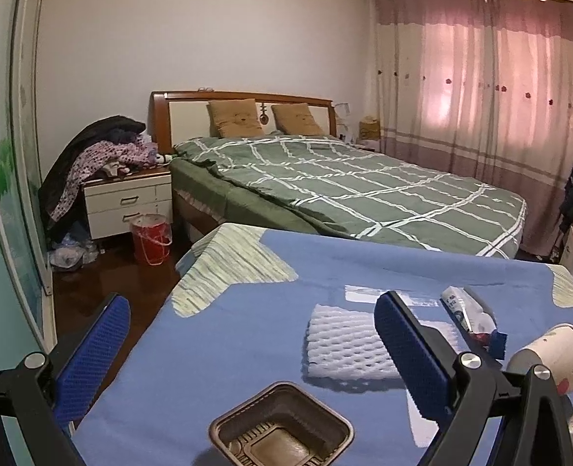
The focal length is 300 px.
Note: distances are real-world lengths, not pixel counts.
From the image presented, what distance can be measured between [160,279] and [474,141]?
3027 millimetres

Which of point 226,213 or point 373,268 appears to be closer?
point 373,268

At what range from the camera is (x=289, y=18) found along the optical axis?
237.4 cm

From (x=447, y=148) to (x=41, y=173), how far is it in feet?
11.968

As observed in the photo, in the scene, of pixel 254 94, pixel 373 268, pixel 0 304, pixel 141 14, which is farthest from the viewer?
pixel 254 94

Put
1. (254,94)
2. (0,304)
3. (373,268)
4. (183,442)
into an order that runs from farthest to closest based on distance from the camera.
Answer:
(254,94)
(0,304)
(373,268)
(183,442)

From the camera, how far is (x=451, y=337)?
0.842 ft

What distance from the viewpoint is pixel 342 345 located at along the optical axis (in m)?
0.245

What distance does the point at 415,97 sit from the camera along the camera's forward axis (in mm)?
2894

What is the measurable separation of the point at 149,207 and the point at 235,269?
5.441 ft

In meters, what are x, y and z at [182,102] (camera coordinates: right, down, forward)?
(-0.757, -0.971, 2.006)

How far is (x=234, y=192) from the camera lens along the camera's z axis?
1421 mm

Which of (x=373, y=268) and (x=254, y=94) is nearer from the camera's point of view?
(x=373, y=268)

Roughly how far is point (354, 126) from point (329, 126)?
0.529 m

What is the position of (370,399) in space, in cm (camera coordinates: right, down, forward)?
(7.0, 13.3, 20.9)

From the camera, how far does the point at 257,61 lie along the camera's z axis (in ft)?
7.683

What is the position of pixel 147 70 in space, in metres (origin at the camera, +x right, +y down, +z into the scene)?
(-0.984, -1.186, 1.799)

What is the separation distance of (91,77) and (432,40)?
3.276 m

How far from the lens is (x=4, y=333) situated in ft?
1.354

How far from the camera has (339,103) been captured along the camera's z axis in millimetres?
3139

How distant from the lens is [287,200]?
1.226 metres

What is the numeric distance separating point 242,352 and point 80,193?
178.7 centimetres

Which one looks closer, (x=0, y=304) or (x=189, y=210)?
(x=0, y=304)
